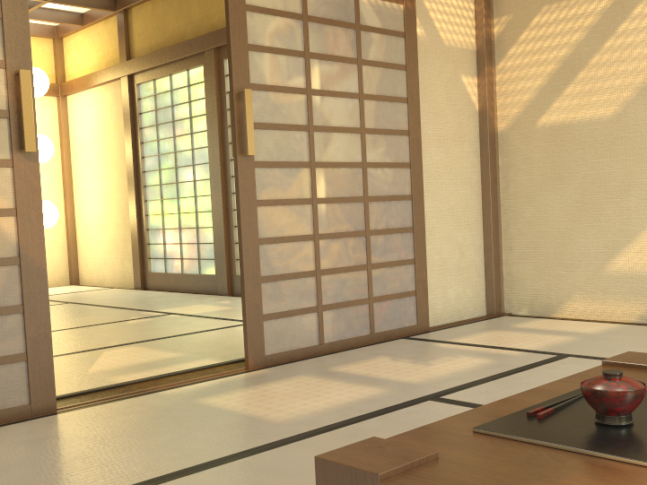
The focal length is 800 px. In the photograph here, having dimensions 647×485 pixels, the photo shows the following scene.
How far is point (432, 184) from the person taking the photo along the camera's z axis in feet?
15.7

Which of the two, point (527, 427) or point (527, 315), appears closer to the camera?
point (527, 427)

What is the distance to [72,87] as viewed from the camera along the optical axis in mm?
9091

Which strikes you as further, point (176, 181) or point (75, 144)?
point (75, 144)

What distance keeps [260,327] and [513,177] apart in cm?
217

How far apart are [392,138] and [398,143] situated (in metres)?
0.06

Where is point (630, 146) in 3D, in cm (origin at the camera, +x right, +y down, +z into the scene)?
(172, -54, 450)

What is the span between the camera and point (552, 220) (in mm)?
4880

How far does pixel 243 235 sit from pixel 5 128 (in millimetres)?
1154

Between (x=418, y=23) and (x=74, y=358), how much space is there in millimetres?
2720

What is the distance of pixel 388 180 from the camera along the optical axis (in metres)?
4.36

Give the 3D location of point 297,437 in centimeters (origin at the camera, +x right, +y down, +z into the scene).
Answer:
(-8, 62, 251)

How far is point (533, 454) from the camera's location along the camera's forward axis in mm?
1156

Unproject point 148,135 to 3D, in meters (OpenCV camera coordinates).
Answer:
(-1.79, -1.09, 8.15)

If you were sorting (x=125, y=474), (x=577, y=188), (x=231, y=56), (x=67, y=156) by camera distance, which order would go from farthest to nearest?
1. (x=67, y=156)
2. (x=577, y=188)
3. (x=231, y=56)
4. (x=125, y=474)

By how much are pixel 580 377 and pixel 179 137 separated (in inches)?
257

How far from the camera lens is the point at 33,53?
9166mm

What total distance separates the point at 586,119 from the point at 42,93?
19.9 ft

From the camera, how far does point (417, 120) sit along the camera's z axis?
14.8ft

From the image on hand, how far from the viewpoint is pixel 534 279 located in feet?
16.4

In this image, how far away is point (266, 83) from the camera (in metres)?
3.77

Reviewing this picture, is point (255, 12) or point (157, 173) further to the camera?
point (157, 173)

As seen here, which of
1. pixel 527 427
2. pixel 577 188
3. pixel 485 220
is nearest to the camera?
pixel 527 427
